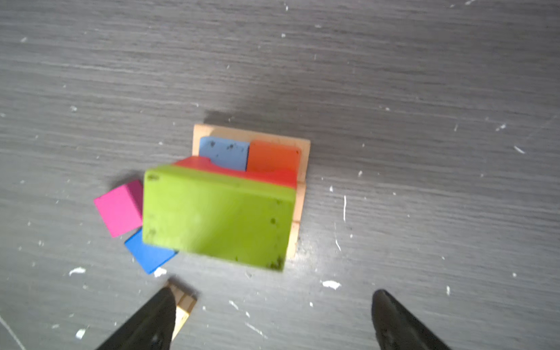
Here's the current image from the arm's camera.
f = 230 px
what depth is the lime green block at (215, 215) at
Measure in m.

0.088 m or so.

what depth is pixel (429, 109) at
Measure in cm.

Around 13.9 cm.

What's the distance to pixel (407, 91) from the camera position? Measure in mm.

It's 138 mm away.

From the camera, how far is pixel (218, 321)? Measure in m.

0.187 m.

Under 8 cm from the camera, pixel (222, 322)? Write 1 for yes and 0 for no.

0

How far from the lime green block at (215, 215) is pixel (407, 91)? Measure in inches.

About 5.1 in, straight-line.

